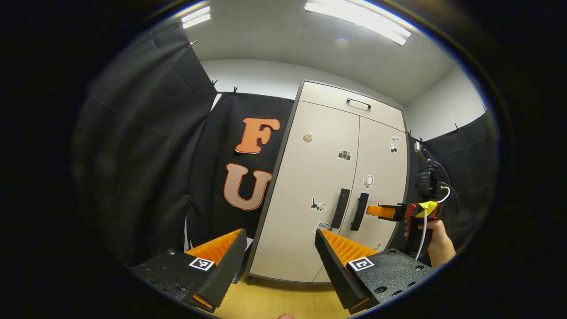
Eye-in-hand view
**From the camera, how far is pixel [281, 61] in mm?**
1728 millimetres

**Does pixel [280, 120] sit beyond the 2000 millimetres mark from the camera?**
no

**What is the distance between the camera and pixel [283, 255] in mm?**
394 millimetres

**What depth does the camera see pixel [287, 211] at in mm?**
428 millimetres

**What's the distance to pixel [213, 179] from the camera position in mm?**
950 millimetres

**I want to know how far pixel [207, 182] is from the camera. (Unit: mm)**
919 millimetres

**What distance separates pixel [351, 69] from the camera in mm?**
1493 millimetres

